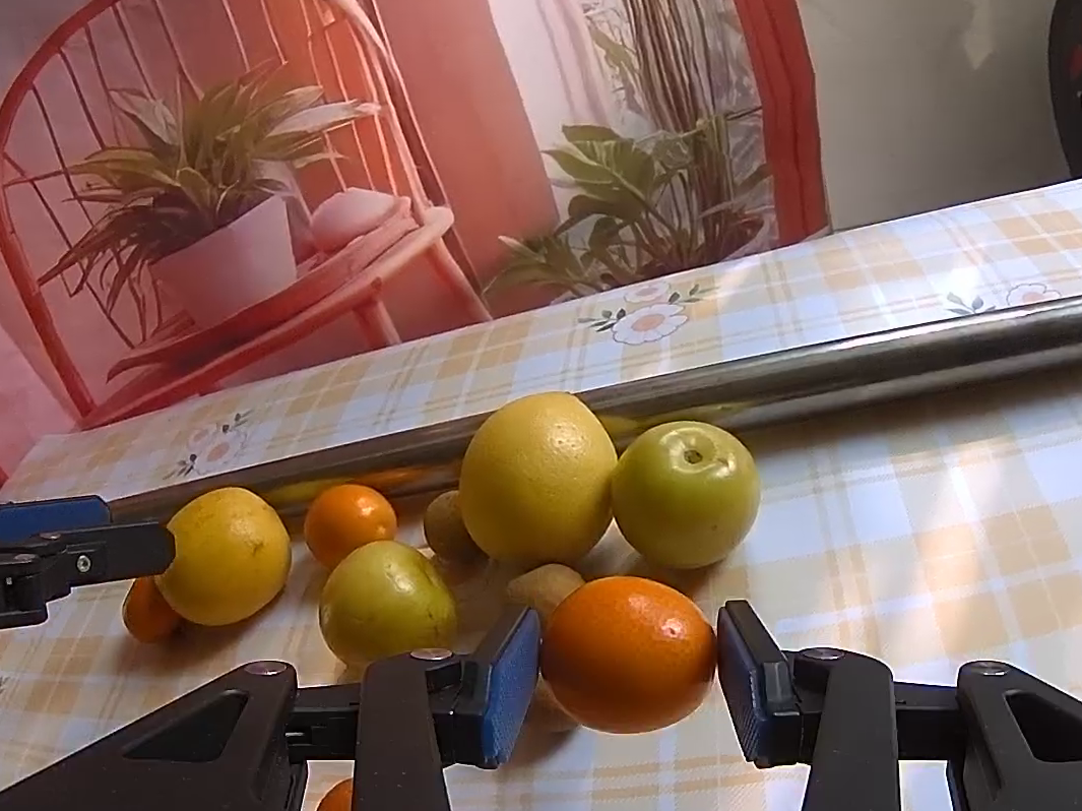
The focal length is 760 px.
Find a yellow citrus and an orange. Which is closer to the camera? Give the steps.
Yellow citrus: pixel (221, 556), depth ≈ 26.4 cm
Orange: pixel (630, 654), depth ≈ 13.1 cm
Depths: 13.1 < 26.4
Answer: orange
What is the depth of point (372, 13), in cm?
57.6
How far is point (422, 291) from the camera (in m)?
0.732
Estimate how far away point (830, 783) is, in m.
0.066
